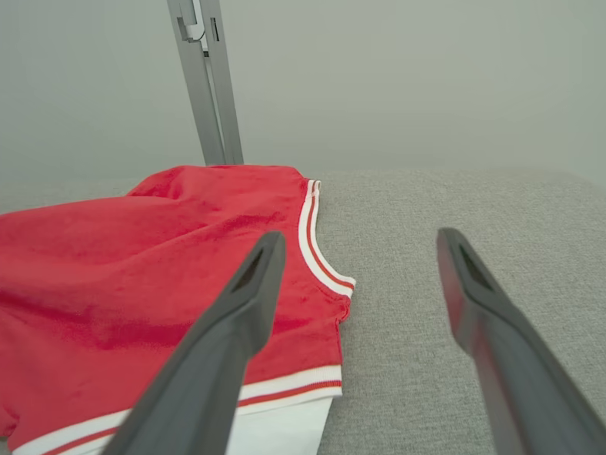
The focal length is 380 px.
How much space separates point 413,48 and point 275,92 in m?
0.254

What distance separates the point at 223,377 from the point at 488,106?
750 millimetres

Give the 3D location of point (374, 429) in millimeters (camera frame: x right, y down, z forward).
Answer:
(38, 107, 202)

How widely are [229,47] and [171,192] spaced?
0.405m

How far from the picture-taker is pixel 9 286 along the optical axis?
26.2cm

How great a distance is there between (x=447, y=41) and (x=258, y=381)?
629mm

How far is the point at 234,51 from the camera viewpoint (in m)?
0.644

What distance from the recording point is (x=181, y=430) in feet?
0.201

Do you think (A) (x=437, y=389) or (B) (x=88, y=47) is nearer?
(A) (x=437, y=389)

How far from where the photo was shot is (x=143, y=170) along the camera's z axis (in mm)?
778

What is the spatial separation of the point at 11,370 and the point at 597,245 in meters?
0.442

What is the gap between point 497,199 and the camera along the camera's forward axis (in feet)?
1.250

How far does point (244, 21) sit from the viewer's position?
61.6cm

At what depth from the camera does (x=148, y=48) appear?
0.646 meters

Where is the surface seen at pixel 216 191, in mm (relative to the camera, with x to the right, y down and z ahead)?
(-75, -32, 343)

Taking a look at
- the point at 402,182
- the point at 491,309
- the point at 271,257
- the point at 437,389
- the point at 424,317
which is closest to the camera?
the point at 491,309

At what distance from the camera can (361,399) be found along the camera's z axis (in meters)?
0.214

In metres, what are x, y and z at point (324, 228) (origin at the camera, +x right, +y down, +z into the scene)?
(0.020, 0.001, 0.344)

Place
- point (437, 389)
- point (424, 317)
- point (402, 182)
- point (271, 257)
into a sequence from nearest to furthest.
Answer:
1. point (271, 257)
2. point (437, 389)
3. point (424, 317)
4. point (402, 182)

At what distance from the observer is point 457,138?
0.715 m

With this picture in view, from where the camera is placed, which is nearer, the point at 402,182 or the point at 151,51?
the point at 402,182

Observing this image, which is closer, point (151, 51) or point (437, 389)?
point (437, 389)

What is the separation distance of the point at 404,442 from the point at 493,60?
660 mm
